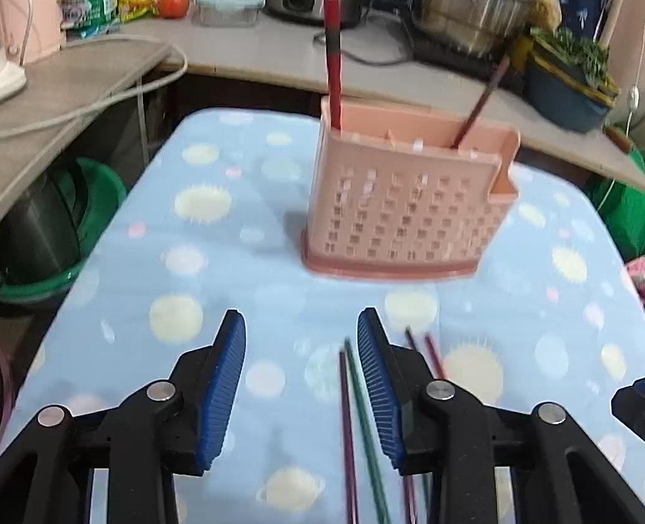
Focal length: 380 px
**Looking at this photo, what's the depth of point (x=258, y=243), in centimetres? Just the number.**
36.4

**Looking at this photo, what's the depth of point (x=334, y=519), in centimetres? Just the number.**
21.7

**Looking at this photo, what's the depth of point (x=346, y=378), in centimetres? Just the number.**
28.9

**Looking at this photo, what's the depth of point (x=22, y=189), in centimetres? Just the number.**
28.0

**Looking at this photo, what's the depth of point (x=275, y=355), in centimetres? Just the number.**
29.2

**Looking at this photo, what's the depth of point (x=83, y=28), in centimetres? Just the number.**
53.3

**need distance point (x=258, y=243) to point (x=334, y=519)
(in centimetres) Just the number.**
25.5

